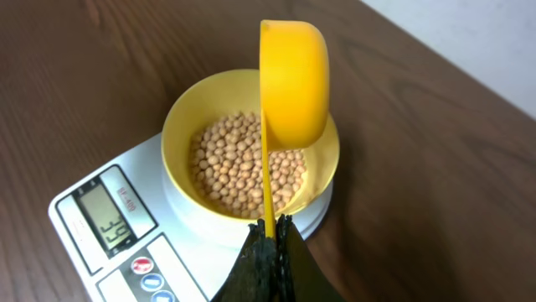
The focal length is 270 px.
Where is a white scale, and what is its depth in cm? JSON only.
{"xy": [153, 247], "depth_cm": 20.1}
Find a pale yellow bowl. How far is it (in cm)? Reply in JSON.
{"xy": [222, 96], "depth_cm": 22.0}
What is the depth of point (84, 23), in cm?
33.4
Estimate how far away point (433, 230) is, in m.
0.255
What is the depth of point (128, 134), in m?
0.268
